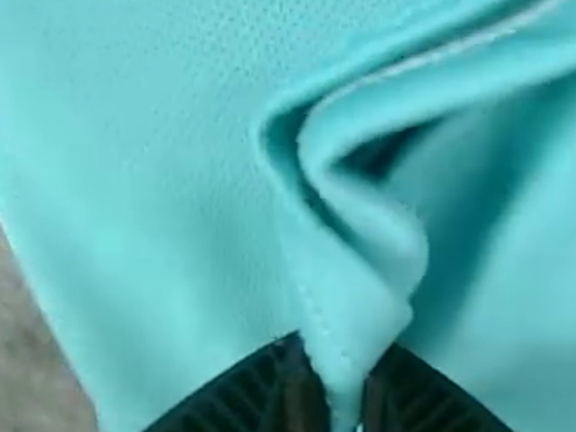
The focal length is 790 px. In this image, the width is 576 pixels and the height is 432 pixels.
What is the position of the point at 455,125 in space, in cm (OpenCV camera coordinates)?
(2.6, -1.4, 12.2)

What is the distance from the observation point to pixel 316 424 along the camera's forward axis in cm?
12.0

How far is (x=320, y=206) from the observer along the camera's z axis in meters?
0.13

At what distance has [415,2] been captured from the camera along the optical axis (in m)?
0.12

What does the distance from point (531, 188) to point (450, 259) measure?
0.064ft

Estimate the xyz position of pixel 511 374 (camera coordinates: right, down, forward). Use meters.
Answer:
(0.041, 0.029, 0.140)

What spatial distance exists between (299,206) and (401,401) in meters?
0.04

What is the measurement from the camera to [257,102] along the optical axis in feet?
0.43

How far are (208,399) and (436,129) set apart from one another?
53 millimetres

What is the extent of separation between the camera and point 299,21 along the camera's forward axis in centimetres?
12.4

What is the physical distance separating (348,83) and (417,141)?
0.01 metres

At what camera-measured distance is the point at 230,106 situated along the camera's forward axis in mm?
133

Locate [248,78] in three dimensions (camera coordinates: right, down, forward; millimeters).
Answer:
(-6, -22, 130)

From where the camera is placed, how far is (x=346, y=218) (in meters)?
0.13

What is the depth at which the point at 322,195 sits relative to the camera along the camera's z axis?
12.9 centimetres

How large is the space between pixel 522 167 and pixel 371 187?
0.02 metres

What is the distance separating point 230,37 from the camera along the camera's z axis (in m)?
0.13
